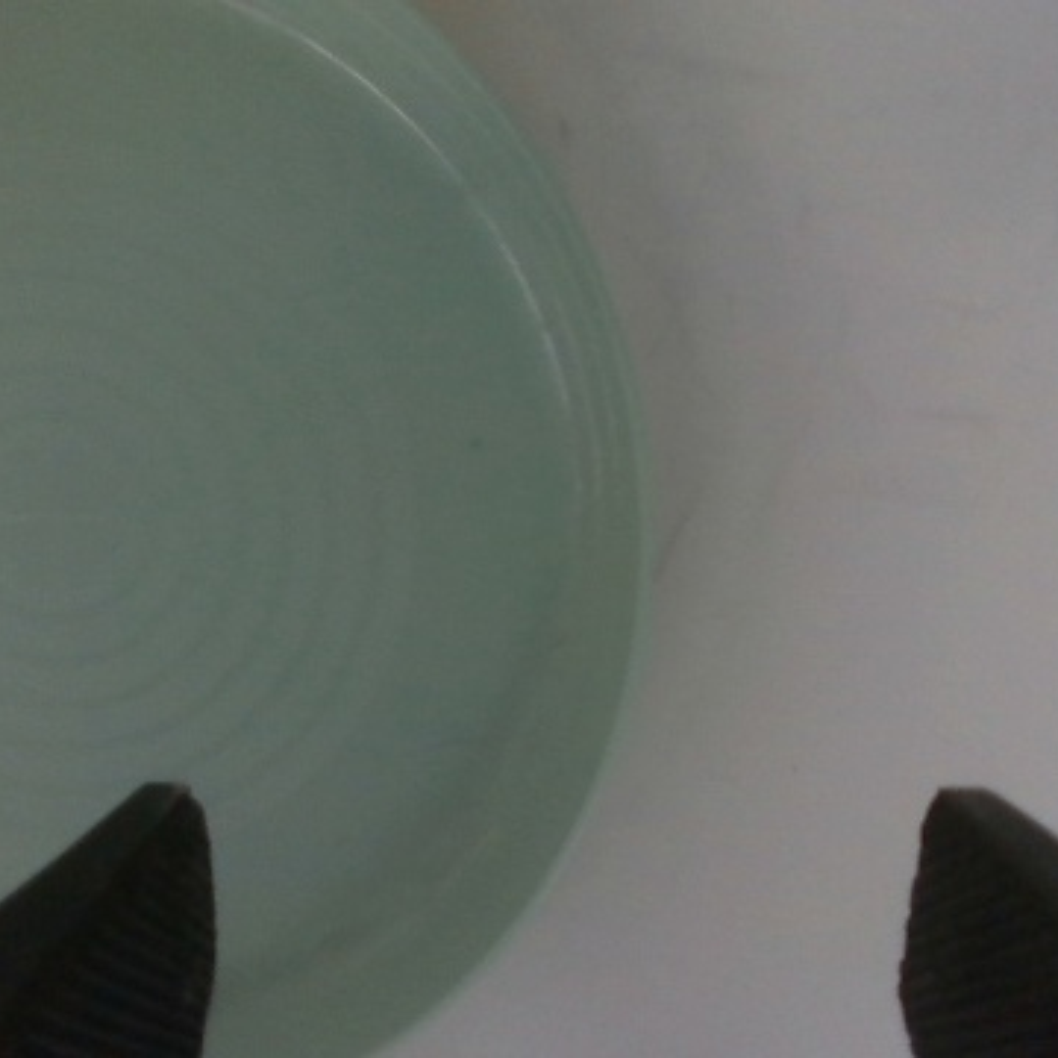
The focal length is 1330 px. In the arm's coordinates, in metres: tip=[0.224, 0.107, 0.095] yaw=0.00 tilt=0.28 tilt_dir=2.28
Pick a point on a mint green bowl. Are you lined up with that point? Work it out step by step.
Mint green bowl: pixel (51, 504)
Going straight down, the gripper lands at: (635, 664)
Offset right in the image ≈ -0.087 m
Offset up in the image ≈ 0.023 m
Image right, in the arm's axes = (cos(yaw), sin(yaw)) = (cos(0.00), sin(0.00)) = (1.000, 0.000)
Image up, in the arm's axes = (-sin(yaw), cos(yaw)) = (0.000, 1.000)
Move = offset right * image right + offset up * image up = -0.087 * (1.000, 0.000) + 0.023 * (0.000, 1.000) = (-0.087, 0.023) m
Goal = tip + move = (0.224, 0.107) + (-0.087, 0.023) = (0.137, 0.130) m
Distance to move = sqrt((-0.087)^2 + 0.023^2) = 0.090 m
Lined up (within 0.02 m)? 0.090 >= 0.02, so no
